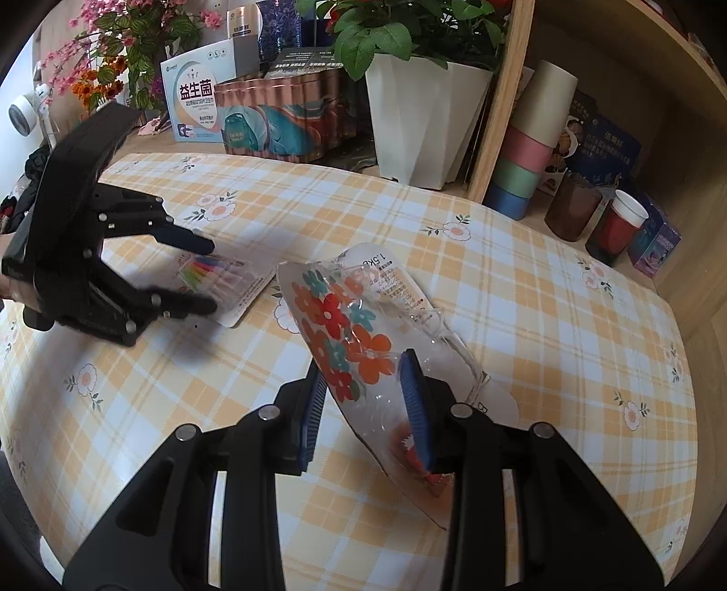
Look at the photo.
(1) Quick check: how far is the surface at x=599, y=240 from the surface at x=393, y=528?
Solution: About 44.7 centimeters, straight-line.
(2) Quick check: how far is the surface at x=469, y=159 from the surface at x=367, y=486?
Solution: About 41.3 centimeters, straight-line.
(3) Quick check: how far is the surface at x=530, y=94 from the surface at x=266, y=344?
Solution: About 37.2 centimeters, straight-line.
